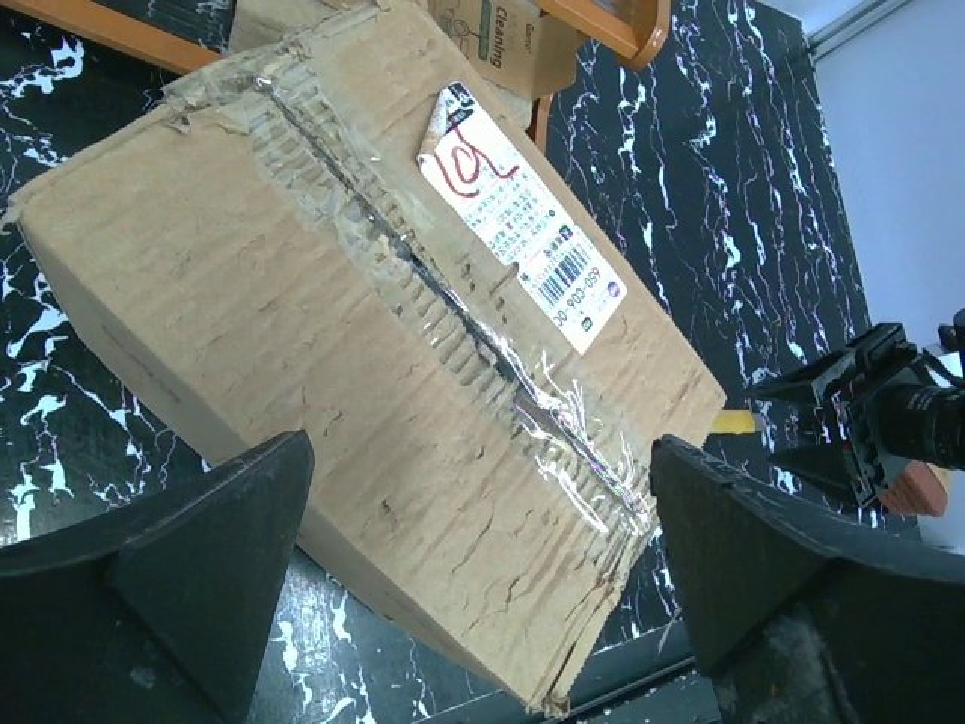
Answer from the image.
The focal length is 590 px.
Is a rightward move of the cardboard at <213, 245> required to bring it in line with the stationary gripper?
yes
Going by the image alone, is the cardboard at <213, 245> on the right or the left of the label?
left
